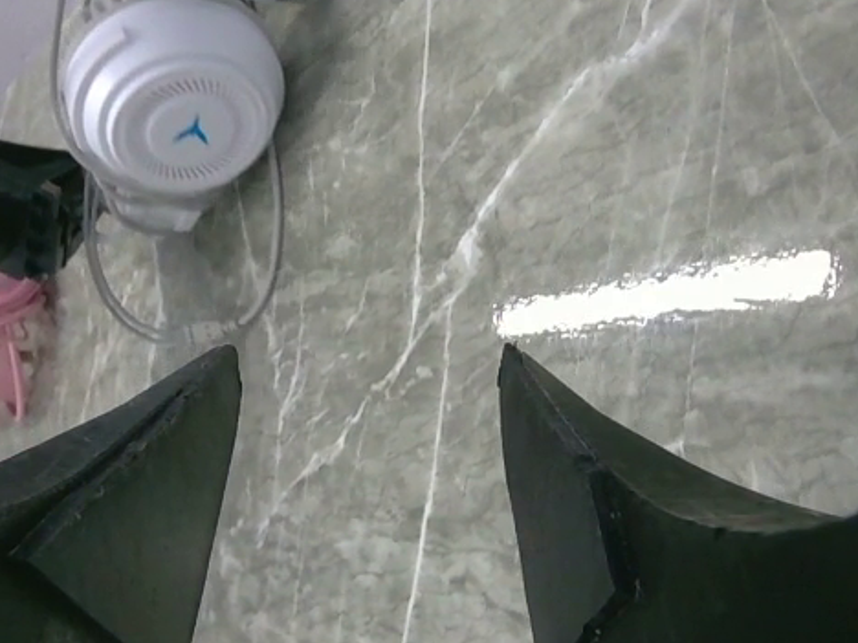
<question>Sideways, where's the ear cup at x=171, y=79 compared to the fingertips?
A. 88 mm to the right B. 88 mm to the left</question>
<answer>B.</answer>
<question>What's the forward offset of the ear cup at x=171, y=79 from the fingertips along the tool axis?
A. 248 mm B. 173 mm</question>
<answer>B.</answer>
